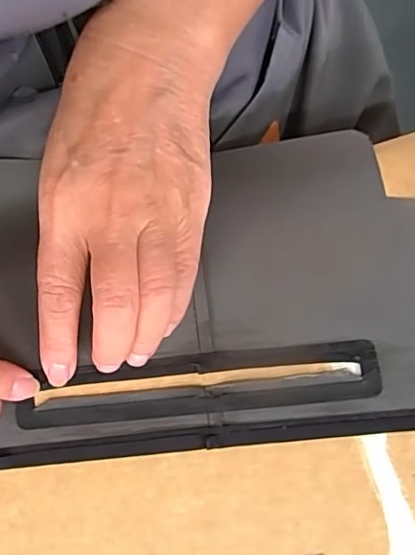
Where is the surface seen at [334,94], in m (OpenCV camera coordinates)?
(0.091, -0.132, 0.421)

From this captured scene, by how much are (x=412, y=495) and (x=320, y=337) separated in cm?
8.5

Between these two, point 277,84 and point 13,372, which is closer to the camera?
point 13,372

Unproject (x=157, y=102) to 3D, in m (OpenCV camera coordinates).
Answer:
(-0.021, -0.072, 0.232)

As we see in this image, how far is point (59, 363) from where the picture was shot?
0.248 meters

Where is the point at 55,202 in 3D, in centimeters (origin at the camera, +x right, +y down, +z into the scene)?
(-6.4, -3.1, 22.8)

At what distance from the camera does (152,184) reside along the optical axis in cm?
23.1

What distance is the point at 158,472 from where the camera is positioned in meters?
0.247

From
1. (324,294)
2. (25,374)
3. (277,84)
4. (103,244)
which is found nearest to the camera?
(103,244)

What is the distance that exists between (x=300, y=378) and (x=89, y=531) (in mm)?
124

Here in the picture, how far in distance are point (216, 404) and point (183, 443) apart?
0.024 meters

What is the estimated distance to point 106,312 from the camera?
0.218 meters

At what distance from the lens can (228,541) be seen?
9.38 inches

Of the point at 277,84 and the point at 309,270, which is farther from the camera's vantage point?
the point at 277,84

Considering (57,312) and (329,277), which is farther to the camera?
(329,277)

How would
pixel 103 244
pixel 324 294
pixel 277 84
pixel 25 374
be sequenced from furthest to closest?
pixel 277 84 > pixel 324 294 > pixel 25 374 > pixel 103 244

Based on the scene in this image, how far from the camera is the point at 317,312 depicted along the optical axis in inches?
10.86

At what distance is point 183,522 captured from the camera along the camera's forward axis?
239mm

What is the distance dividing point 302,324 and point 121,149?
12.2 centimetres

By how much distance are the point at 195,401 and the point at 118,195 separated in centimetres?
10.4

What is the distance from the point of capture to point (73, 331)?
24.4cm

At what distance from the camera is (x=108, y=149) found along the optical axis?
22.7cm

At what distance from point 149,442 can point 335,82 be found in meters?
0.303
